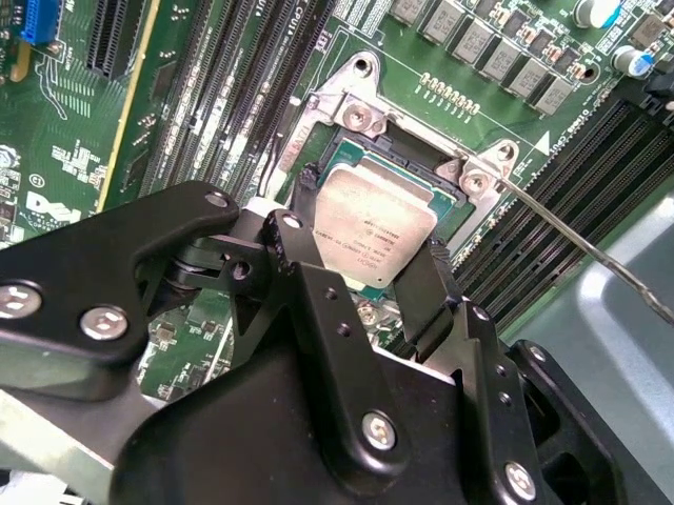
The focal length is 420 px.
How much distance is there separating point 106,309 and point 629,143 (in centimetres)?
15.7

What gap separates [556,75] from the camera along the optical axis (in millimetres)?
126

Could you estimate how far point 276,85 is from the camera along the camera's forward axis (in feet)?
0.418

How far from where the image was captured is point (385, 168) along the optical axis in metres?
0.139

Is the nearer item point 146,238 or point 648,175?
point 146,238

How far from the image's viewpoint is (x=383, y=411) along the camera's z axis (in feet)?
0.214

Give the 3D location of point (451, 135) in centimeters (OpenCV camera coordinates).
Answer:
(3.8, -3.8, 13.7)

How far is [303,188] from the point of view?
135mm

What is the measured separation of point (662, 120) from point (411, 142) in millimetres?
74

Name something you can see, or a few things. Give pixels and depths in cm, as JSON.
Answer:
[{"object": "thin metal lever", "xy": [569, 234], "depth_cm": 11.1}]

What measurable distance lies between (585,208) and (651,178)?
0.90 inches

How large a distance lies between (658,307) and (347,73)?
9.9 centimetres

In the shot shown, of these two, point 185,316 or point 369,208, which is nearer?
point 369,208

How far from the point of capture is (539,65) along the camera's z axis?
11.9 centimetres

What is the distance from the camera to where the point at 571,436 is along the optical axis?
0.093 metres

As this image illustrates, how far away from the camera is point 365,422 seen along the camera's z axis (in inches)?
2.44

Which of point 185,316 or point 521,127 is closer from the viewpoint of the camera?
point 521,127

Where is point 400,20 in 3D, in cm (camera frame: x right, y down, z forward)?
(1.8, -6.4, 11.5)
